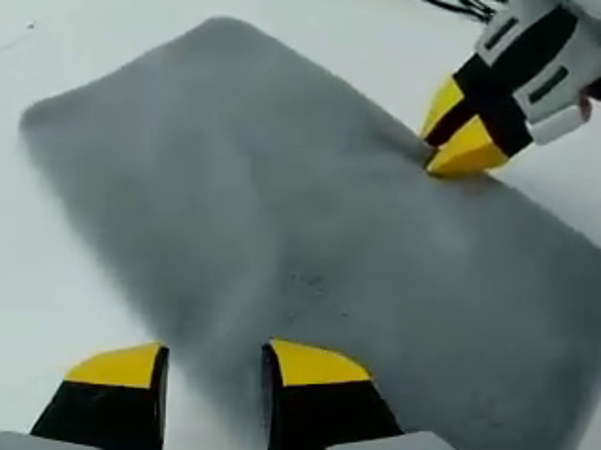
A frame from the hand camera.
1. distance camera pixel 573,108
0.157 m
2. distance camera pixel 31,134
0.217 m
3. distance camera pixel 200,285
0.174 m
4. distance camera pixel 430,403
0.151 m
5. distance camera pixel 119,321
0.159 m
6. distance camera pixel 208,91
0.251 m
